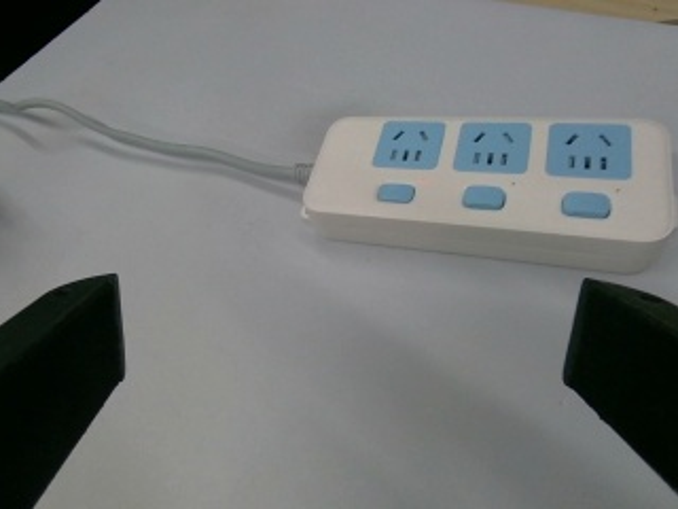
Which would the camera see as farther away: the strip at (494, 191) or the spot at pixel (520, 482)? strip at (494, 191)
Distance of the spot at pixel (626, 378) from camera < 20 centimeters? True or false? True
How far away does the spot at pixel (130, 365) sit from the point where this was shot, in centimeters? 24.5
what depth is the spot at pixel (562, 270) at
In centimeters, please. 22.1
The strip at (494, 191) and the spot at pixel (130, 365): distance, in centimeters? 20.9
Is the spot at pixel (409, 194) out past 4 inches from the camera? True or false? True
